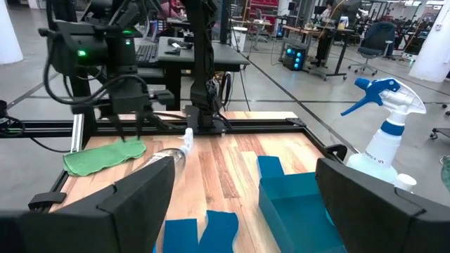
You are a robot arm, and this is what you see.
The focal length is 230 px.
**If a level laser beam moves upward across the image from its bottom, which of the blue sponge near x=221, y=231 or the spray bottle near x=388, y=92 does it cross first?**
the blue sponge

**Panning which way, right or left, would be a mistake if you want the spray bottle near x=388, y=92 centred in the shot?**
left

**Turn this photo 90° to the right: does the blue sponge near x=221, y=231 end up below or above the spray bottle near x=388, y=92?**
above

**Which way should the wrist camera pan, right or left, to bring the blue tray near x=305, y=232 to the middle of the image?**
right

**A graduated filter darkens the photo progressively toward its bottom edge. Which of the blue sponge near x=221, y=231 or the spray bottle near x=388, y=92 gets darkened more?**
the blue sponge

